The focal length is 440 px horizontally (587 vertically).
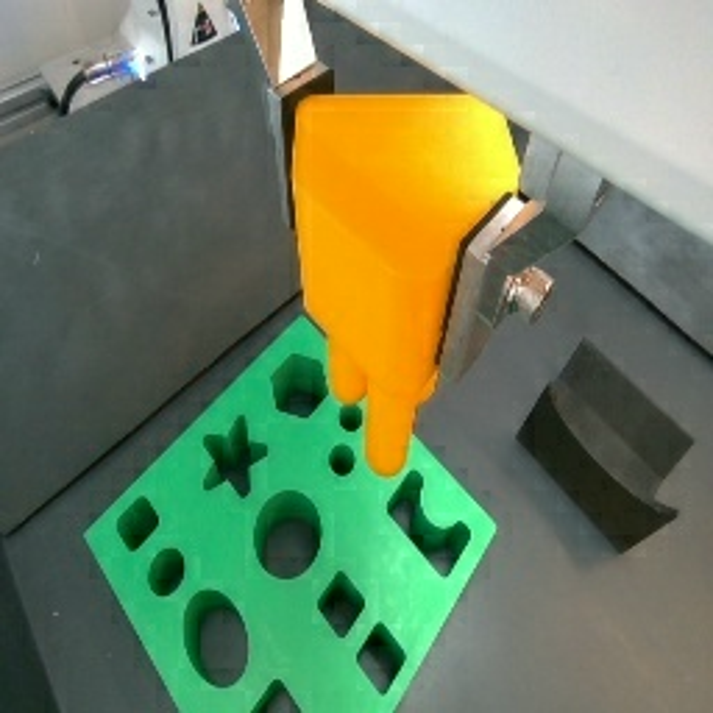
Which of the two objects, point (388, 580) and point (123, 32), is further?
point (123, 32)

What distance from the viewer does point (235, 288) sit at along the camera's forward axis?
17.93 inches

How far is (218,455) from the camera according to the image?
39.5 centimetres

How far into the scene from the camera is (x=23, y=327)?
0.358 m

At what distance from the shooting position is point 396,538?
1.118 feet

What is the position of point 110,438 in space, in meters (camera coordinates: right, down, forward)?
(-0.223, 0.056, 0.406)

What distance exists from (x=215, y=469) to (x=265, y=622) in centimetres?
10.7

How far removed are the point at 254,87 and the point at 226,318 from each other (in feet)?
0.591

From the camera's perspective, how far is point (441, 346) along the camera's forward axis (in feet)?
0.431

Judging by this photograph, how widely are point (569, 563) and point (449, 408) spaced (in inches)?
5.93

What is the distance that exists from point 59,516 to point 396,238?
40.1 centimetres

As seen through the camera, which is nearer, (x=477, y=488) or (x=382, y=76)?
(x=477, y=488)

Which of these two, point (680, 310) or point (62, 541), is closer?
point (62, 541)

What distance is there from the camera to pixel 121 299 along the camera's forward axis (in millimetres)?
398

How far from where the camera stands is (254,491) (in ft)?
1.154

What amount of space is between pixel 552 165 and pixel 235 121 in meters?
0.413

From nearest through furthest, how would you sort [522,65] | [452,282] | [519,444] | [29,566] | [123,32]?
[522,65], [452,282], [29,566], [519,444], [123,32]

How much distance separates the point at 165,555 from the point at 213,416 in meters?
0.092

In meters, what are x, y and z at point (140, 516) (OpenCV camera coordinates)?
(-0.170, 0.096, 0.355)

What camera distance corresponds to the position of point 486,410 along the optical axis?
0.452m

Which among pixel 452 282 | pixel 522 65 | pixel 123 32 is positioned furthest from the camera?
pixel 123 32

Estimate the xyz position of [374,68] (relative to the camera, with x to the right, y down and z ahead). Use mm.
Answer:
(31, -255, 507)

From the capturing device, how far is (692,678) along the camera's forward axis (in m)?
0.353
